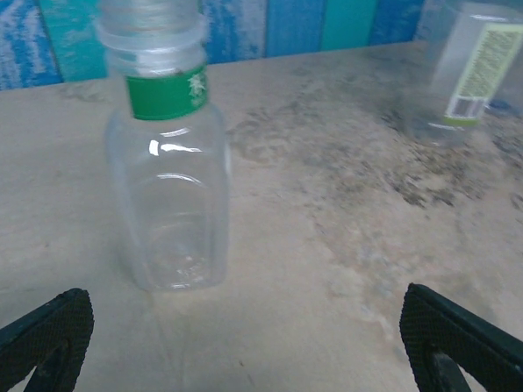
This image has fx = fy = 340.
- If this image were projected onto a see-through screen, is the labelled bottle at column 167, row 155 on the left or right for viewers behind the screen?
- right
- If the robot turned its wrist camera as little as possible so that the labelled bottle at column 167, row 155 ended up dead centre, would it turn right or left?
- left
